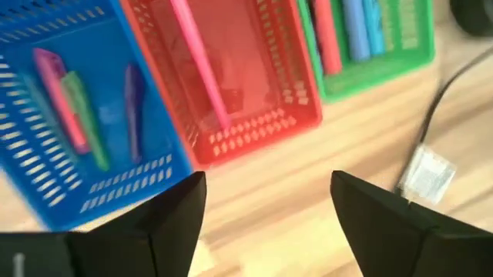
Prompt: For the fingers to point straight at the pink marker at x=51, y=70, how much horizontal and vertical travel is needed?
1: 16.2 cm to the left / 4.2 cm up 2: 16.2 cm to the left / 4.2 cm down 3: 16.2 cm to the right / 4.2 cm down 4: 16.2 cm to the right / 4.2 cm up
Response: 1

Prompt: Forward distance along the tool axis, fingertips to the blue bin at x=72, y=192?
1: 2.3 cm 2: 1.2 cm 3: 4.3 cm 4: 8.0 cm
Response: 4

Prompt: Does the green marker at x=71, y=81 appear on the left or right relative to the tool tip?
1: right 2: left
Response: 2

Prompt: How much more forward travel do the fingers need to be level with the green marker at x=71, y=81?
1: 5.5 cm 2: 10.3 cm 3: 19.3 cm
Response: 2

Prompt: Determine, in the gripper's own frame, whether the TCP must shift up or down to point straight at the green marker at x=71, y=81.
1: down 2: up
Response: 2

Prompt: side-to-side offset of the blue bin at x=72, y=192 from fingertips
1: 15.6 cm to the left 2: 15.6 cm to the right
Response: 1

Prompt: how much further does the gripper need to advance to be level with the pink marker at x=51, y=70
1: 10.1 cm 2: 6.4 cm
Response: 1

